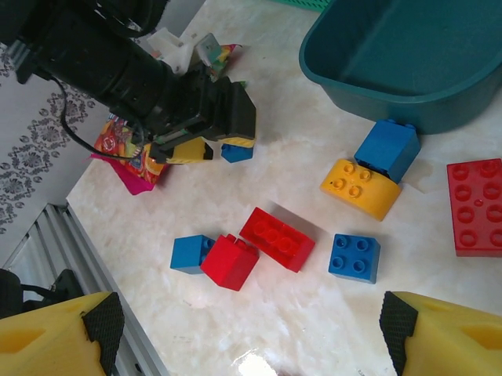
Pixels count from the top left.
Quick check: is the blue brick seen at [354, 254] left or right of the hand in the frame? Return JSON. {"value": "right"}
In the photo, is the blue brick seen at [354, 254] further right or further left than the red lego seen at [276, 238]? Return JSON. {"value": "right"}
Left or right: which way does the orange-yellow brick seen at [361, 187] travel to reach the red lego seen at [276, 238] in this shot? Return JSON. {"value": "left"}
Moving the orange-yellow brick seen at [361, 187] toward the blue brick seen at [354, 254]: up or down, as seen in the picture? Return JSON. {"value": "down"}
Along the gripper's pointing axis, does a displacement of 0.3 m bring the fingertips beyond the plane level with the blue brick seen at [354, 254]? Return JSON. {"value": true}
